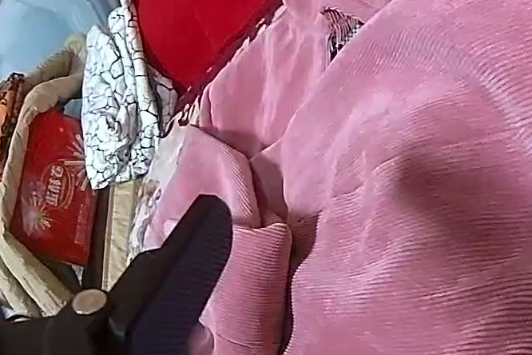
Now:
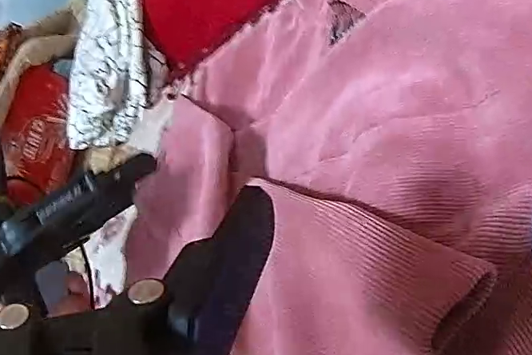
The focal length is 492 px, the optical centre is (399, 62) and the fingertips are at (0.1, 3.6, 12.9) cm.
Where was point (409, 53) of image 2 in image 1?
[417, 67]
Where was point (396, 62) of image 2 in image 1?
[404, 78]
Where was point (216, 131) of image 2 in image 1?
[232, 160]
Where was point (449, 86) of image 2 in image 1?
[468, 101]
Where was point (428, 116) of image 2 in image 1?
[449, 138]
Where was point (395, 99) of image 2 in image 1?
[409, 123]
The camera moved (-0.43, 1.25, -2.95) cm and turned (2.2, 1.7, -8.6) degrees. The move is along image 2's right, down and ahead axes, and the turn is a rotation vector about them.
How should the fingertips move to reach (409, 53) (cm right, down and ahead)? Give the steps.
In image 1: (417, 67)
Lens distortion: small
Corrected for the turn = (417, 67) rotated by (-2.2, -1.7, 8.6) degrees = (400, 87)
Parallax in y = 87 − 53 = 34 px
Pixels from centre = 87 − 62 = 25 px
Depth = (focal length × move down − pixels from centre × move ahead) ÷ parallax = (492 × 1.25 − 25 × (-2.95)) ÷ 34 = (615 − (-73.75)) ÷ 34 = 688.75 ÷ 34 = 20.3 cm
Right of the camera = (x − centre x) × depth ÷ focal length = (409 − 399) × 20.3 ÷ 492 = 0.4 cm
Down from the camera = (y − centre y) × depth ÷ focal length = (53 − 62) × 20.3 ÷ 492 = -0.4 cm
Offset = (right, down, depth) − fingertips = (0.4, -0.4, 20.3) − (0.1, 3.6, 12.9) = (0.3, -4.0, 7.4) cm
Would closing now pinch that exact spot? no
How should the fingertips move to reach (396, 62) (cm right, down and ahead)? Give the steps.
In image 1: (404, 78)
Lens distortion: small
Corrected for the turn = (404, 78) rotated by (-2.2, -1.7, 8.6) degrees = (386, 96)
Parallax in y = 96 − 62 = 34 px
Pixels from centre = 96 − 62 = 34 px
Depth = (focal length × move down − pixels from centre × move ahead) ÷ parallax = (492 × 1.25 − 34 × (-2.95)) ÷ 34 = (615 − (-100.3)) ÷ 34 = 715.3 ÷ 34 = 21.0 cm
Right of the camera = (x − centre x) × depth ÷ focal length = (396 − 399) × 21.0 ÷ 492 = -0.1 cm
Down from the camera = (y − centre y) × depth ÷ focal length = (62 − 62) × 21.0 ÷ 492 = 0.0 cm
Offset = (right, down, depth) − fingertips = (-0.1, 0.0, 21.0) − (0.1, 3.6, 12.9) = (-0.2, -3.6, 8.1) cm
Would closing now pinch that exact spot? no
